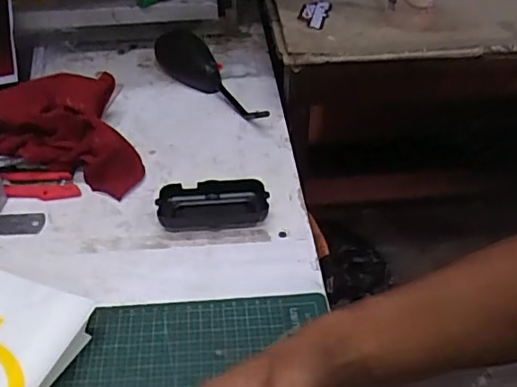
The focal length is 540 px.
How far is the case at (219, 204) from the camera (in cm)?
55.9
